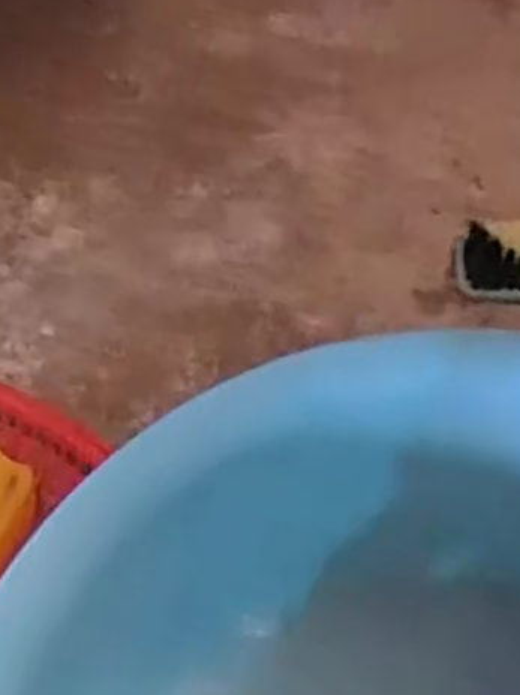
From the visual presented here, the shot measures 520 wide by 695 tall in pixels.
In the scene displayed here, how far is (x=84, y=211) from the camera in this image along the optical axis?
562 millimetres

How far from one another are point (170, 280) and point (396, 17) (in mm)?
257

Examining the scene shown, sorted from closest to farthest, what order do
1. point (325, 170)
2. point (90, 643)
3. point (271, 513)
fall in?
point (90, 643), point (271, 513), point (325, 170)

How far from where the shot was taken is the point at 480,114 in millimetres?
636

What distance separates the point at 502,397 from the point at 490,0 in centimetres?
40.7

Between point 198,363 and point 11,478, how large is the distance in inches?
5.48

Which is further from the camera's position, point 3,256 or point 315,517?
point 3,256

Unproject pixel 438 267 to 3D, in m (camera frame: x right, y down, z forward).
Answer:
(0.096, -0.043, 0.570)

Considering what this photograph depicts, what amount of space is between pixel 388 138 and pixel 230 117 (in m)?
0.09

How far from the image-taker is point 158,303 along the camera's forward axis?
20.85 inches

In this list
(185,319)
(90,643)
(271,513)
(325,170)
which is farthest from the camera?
(325,170)

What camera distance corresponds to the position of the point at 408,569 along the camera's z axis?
430mm

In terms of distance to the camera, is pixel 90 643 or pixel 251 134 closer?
pixel 90 643

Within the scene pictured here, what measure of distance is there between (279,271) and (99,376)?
11.4 cm

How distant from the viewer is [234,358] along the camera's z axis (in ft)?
1.69

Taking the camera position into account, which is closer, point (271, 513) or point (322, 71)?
point (271, 513)

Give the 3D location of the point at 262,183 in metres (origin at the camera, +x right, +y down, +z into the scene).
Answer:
(0.001, -0.092, 0.584)

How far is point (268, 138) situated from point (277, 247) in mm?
78

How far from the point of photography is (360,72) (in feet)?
2.10

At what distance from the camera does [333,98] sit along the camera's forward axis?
2.051 feet

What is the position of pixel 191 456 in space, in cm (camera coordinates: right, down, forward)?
(-2.4, 3.7, 35.6)

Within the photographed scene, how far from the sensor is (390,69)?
25.36 inches

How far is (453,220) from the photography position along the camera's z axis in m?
0.59
